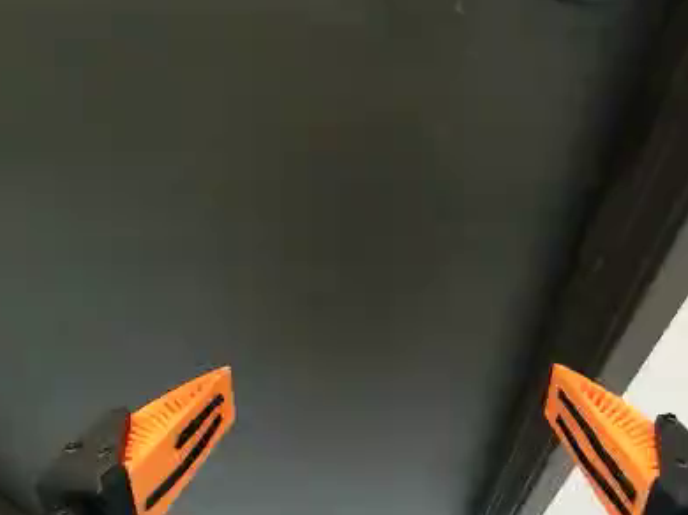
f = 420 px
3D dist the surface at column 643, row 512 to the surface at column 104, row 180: 43.0 cm.
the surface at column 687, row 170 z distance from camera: 27.0 cm.
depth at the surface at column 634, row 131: 31.6 cm.
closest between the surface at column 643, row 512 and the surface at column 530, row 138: The surface at column 643, row 512.
